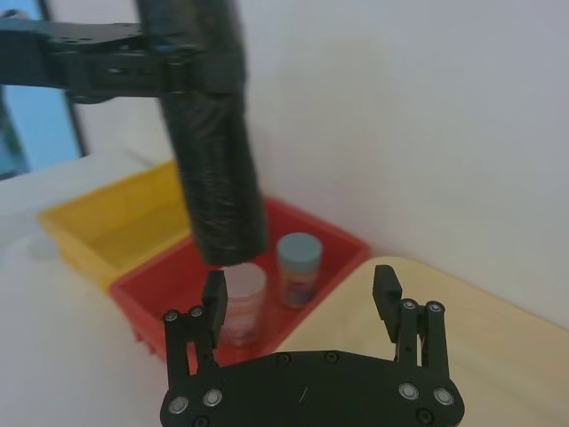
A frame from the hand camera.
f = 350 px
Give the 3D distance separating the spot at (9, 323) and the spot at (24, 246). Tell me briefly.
Looks like 13.0 cm.
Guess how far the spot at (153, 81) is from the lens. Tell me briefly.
15.8 cm.
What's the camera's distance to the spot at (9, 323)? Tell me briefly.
It's 38.3 cm away.
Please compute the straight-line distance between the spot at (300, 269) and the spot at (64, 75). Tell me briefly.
Approximately 27.5 cm.
